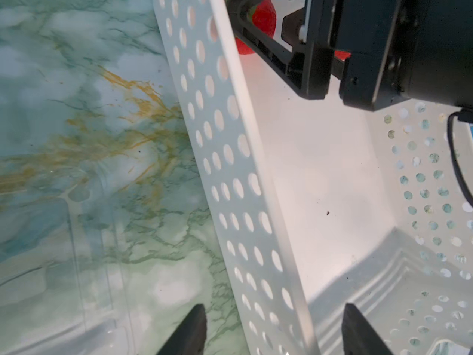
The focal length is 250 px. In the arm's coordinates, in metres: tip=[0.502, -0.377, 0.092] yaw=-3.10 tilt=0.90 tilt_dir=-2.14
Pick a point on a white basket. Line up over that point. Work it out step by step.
White basket: pixel (311, 169)
Spot straight below the gripper: (203, 290)
Error right in the picture ~ 0.088 m
Error up in the picture ~ 0.081 m
Picture right, in the arm's axes = (cos(yaw), sin(yaw)) = (cos(-3.10), sin(-3.10)) = (-0.999, -0.042)
Picture up, in the arm's axes = (-sin(yaw), cos(yaw)) = (0.042, -0.999)
Move = error right * picture right + error up * picture up = 0.088 * (-0.999, -0.042) + 0.081 * (0.042, -0.999) = (-0.085, -0.085) m
Target = tip + move = (0.502, -0.377) + (-0.085, -0.085) = (0.417, -0.462) m
Distance to move = sqrt((-0.085)**2 + (-0.085)**2) = 0.120 m
Already lined up (within 0.02 m)? 0.120 >= 0.02, so no
